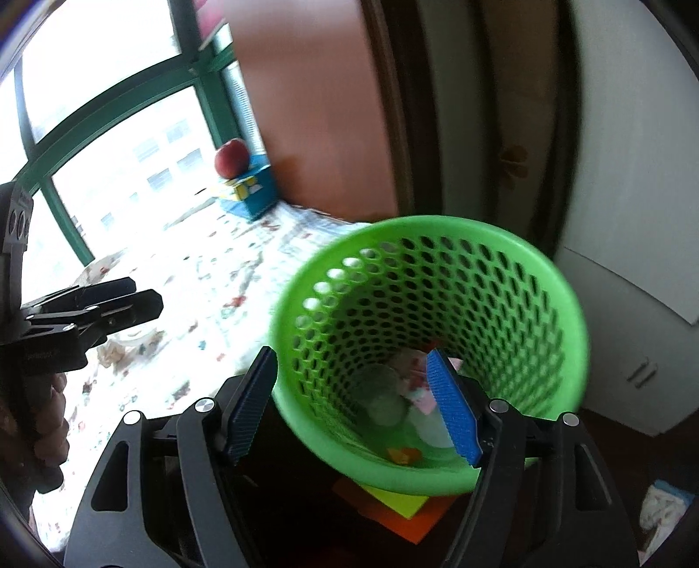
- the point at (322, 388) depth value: 0.246 metres.
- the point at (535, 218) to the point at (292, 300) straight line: 0.561 metres.
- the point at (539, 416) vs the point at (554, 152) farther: The point at (554, 152).
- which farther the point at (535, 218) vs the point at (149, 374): The point at (535, 218).
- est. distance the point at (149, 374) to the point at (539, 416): 0.436 metres.
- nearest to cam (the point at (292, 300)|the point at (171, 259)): The point at (292, 300).
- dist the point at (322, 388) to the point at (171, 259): 0.480 metres.
